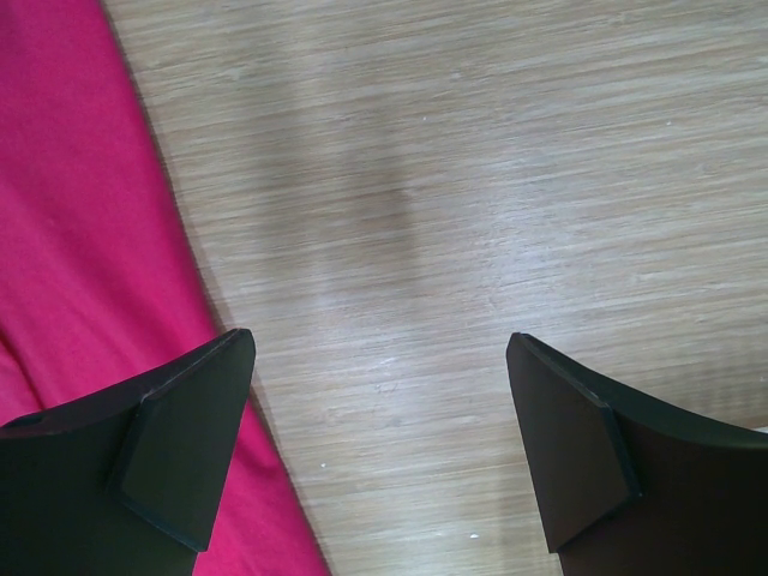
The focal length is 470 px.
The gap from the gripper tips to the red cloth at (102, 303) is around 17 cm.
